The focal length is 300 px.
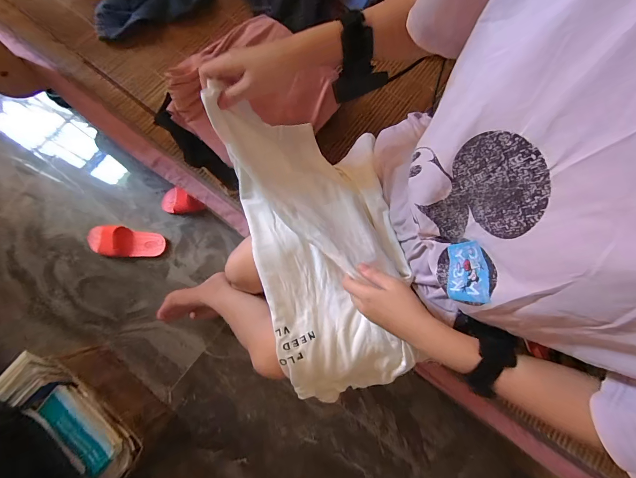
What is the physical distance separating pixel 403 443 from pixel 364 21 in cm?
99.1

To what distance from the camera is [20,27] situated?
65.6 centimetres

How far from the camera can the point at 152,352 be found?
93.3 cm

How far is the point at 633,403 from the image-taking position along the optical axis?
9.04 inches

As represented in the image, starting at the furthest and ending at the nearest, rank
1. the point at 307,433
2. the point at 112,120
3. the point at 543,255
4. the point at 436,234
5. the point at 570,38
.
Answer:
the point at 307,433 → the point at 112,120 → the point at 436,234 → the point at 543,255 → the point at 570,38

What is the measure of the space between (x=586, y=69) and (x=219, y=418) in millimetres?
1017

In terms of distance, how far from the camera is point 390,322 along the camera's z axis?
0.376 meters

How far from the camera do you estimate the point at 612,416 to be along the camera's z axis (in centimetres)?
23.6

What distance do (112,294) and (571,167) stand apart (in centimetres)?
111.7

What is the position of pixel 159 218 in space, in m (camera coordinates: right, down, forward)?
(-0.504, -0.064, 0.962)

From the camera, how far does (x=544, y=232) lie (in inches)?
8.06

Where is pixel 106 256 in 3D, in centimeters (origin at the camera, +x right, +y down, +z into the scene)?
(-66.0, 5.4, 94.4)

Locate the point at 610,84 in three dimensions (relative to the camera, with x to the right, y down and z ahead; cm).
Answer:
(15.5, -8.2, 16.0)

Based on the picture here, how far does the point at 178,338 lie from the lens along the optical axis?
0.904 metres

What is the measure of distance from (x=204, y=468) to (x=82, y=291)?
2.112ft

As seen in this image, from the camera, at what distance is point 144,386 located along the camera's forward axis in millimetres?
877

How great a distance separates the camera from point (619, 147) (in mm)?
163

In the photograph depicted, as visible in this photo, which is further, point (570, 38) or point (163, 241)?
point (163, 241)

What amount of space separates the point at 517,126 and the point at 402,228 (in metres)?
0.243

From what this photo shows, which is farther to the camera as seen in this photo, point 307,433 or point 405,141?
point 307,433

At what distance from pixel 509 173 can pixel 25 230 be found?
1.385 meters

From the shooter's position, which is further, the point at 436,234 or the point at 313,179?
the point at 313,179

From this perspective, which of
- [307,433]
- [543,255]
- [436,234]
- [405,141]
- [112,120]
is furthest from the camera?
[307,433]
